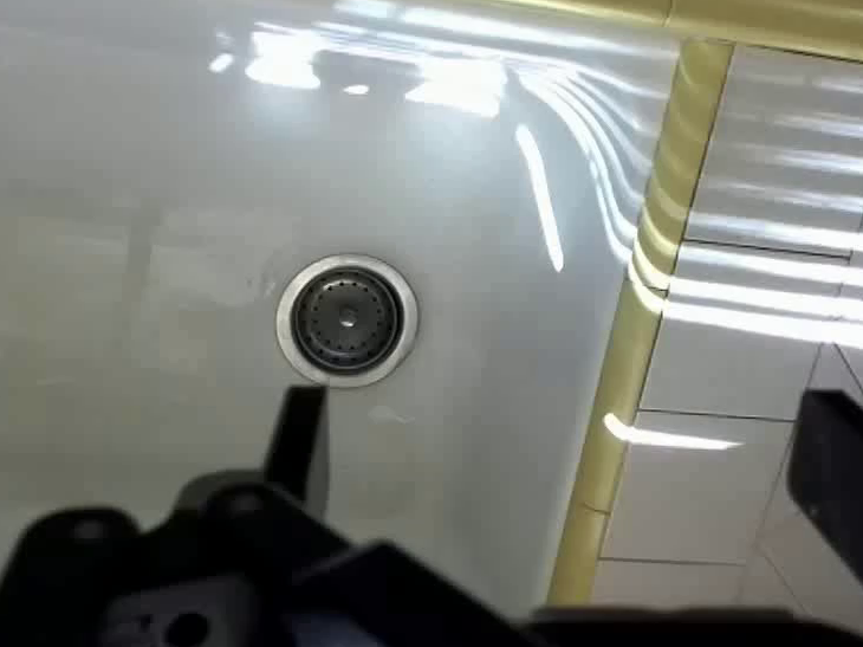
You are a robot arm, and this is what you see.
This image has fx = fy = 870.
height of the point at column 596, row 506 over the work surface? Its height is 0 mm.
